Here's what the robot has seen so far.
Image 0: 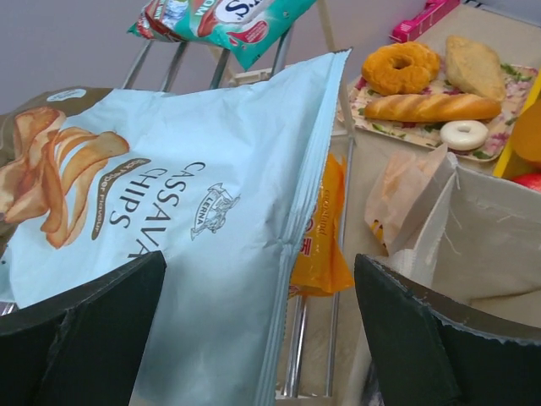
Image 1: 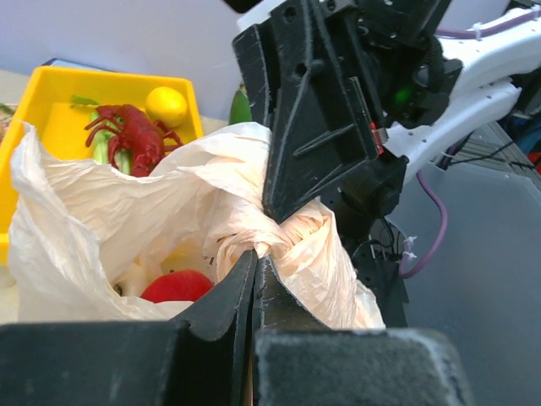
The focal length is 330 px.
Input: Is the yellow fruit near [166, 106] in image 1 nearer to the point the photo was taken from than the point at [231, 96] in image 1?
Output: Yep.
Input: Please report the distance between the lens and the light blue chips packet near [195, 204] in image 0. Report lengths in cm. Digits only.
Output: 14.9
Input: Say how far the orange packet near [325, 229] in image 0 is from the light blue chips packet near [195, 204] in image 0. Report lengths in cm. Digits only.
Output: 16.3
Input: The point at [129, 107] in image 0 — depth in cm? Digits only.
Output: 22.3
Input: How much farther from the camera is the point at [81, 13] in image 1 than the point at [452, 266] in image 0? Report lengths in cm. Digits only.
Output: 28.0
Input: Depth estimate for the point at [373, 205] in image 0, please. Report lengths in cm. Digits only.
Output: 51.5
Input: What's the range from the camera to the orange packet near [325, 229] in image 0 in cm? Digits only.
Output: 29.0
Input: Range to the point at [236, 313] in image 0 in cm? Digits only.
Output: 12.5
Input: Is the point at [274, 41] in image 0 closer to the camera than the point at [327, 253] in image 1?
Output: Nope.
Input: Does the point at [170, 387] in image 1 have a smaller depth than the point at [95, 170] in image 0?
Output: Yep.
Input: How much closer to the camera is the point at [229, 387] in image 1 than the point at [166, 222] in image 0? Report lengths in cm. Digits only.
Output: 9.1
